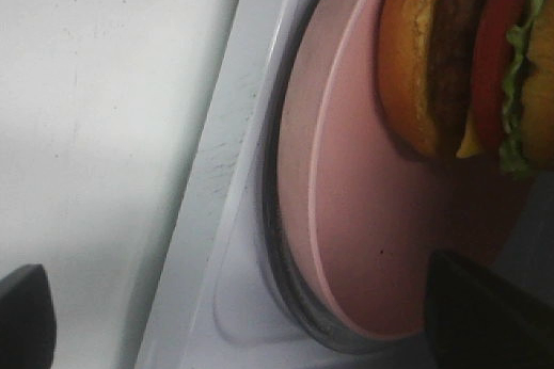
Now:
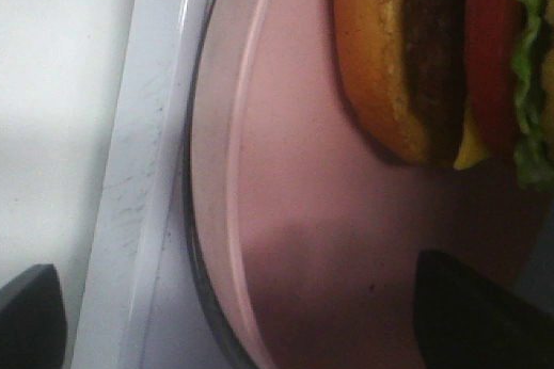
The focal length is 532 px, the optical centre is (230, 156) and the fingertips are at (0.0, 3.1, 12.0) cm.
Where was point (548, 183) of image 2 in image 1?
[520, 173]
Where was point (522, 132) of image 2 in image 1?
[506, 132]
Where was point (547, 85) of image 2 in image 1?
[524, 101]
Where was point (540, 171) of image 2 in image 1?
[516, 163]
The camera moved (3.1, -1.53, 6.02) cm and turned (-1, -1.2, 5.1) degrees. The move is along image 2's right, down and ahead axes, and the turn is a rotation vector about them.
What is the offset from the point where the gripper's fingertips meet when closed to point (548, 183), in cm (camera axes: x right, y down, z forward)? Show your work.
Match in image 1: (520, 173)
Lens distortion: small
Without the rotation = (520, 173) rotated by (1, 1.2, -5.1) degrees = (535, 137)
Parallax in y = 137 - 183 = -46 px
Pixels from centre = 137 - 156 = -19 px
Depth = (focal length · move down - pixels from centre · move ahead) / parallax = (532 · (-1.53) - (-19) · 6.02) / (-46) = (-813.96 - (-114.38)) / (-46) = -699.58 / (-46) = 15.2 cm
Right of the camera = (x - centre x) · depth / focal length = (548 - 230) · 15.2 / 532 = 9.1 cm
Down from the camera = (y - centre y) · depth / focal length = (183 - 156) · 15.2 / 532 = 0.8 cm
Offset = (right, down, depth) - fingertips = (9.1, 0.8, 15.2) - (0.0, 3.1, 12.0) = (9.1, -2.3, 3.2) cm
Would closing now pinch that exact spot? no
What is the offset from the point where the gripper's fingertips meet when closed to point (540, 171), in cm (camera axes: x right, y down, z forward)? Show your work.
Match in image 1: (516, 163)
Lens distortion: small
Without the rotation = (516, 163) rotated by (1, 1.2, -5.1) degrees = (530, 127)
Parallax in y = 127 - 171 = -44 px
Pixels from centre = 127 - 156 = -29 px
Depth = (focal length · move down - pixels from centre · move ahead) / parallax = (532 · (-1.53) - (-29) · 6.02) / (-44) = (-813.96 - (-174.58)) / (-44) = -639.38 / (-44) = 14.5 cm
Right of the camera = (x - centre x) · depth / focal length = (540 - 230) · 14.5 / 532 = 8.4 cm
Down from the camera = (y - centre y) · depth / focal length = (171 - 156) · 14.5 / 532 = 0.4 cm
Offset = (right, down, depth) - fingertips = (8.4, 0.4, 14.5) - (0.0, 3.1, 12.0) = (8.4, -2.7, 2.5) cm
Would closing now pinch that exact spot? no
